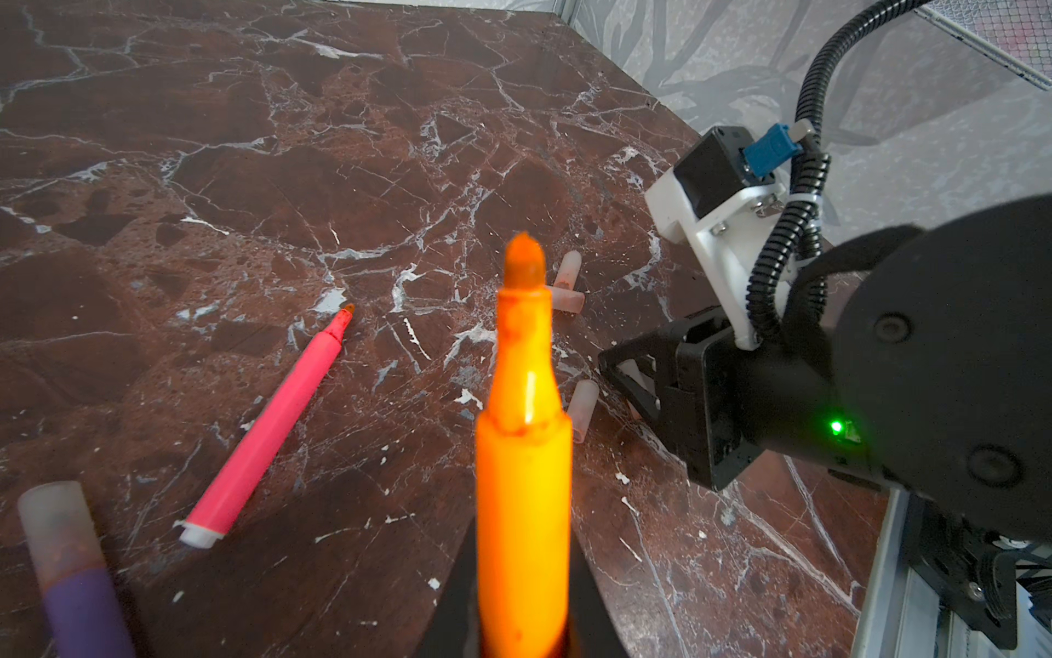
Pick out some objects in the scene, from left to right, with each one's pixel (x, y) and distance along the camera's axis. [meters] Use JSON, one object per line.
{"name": "pink marker", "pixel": [215, 515], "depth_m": 0.149}
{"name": "translucent marker cap", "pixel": [566, 276], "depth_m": 0.283}
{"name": "translucent marker cap", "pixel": [572, 301], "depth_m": 0.276}

